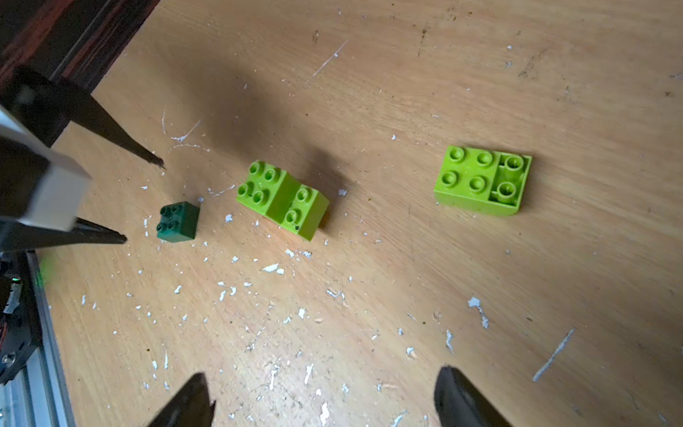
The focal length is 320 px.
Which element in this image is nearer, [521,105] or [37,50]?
[521,105]

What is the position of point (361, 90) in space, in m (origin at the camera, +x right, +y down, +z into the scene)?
(0.017, -0.102, 0.285)

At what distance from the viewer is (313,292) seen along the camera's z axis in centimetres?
23.8

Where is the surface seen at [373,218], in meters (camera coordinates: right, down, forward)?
(0.023, 0.003, 0.239)

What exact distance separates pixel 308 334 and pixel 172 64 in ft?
1.413

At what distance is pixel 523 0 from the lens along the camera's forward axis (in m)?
0.251

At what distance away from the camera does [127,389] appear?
27.8 centimetres

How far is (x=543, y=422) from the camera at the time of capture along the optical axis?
0.548 feet

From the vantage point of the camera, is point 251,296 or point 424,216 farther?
point 251,296

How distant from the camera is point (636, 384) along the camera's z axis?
0.524 feet

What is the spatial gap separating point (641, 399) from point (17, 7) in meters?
0.868

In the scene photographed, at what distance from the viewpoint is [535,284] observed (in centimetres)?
18.8

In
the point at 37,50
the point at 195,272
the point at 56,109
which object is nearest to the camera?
the point at 56,109

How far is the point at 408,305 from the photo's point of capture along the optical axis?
8.24 inches

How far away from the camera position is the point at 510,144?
219 mm

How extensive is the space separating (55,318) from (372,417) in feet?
1.304

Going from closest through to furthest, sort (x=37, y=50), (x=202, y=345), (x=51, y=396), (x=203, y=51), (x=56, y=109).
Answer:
(x=56, y=109) → (x=202, y=345) → (x=51, y=396) → (x=203, y=51) → (x=37, y=50)

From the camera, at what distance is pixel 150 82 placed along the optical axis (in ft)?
1.517

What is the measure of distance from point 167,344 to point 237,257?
0.096m

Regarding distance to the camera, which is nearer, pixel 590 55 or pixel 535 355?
pixel 535 355

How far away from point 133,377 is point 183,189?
0.574ft

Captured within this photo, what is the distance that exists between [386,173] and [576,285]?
0.128 metres

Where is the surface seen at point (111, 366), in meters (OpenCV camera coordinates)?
(-0.223, 0.138, 0.297)
